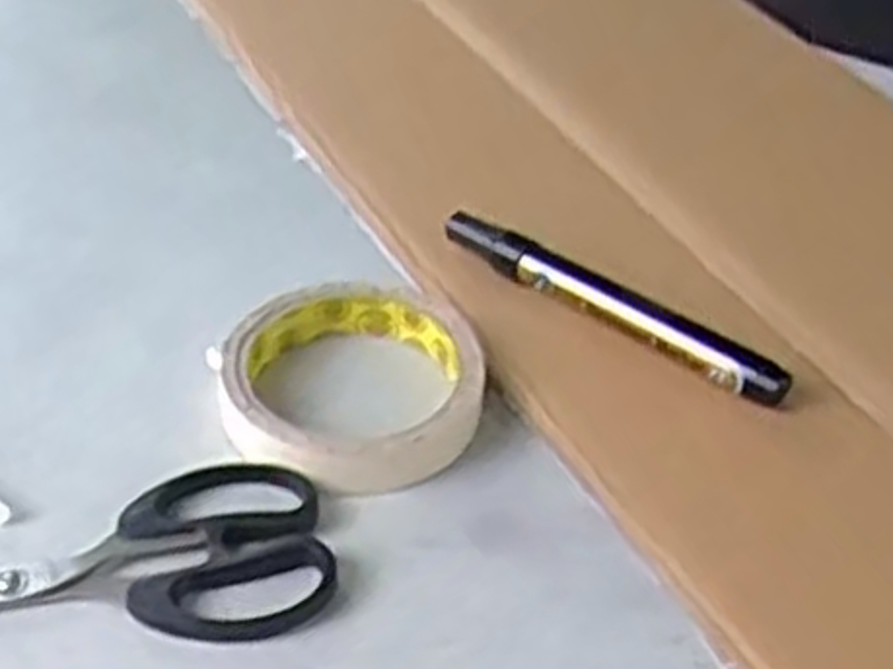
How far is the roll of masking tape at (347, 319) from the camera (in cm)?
47.5
